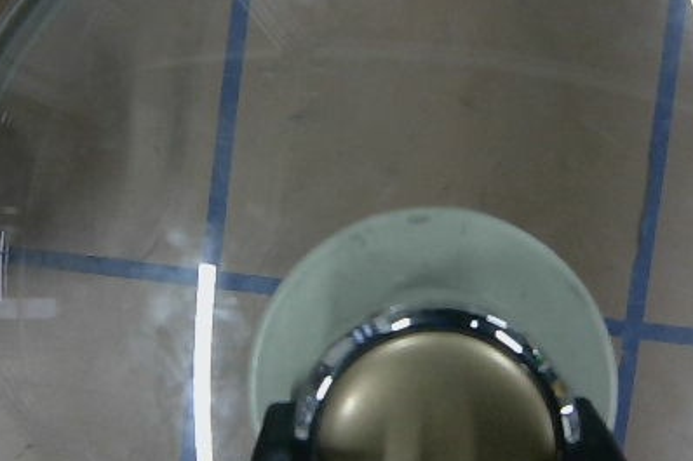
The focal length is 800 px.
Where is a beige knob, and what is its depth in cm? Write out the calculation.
Position in the image: (437, 460)
Opposite edges: (316, 460), (554, 436)
Size in the image = sqrt((554 - 316)**2 + (460 - 436)**2) = 239 px
True size ~ 4.1 cm
Distance = focal length * true size / size in the image = 800 * 4.1 / 239 = 13.7 cm
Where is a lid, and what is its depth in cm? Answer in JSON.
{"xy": [511, 9], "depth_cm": 42.1}
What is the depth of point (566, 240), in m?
0.45
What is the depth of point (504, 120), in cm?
43.6
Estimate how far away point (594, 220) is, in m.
0.45
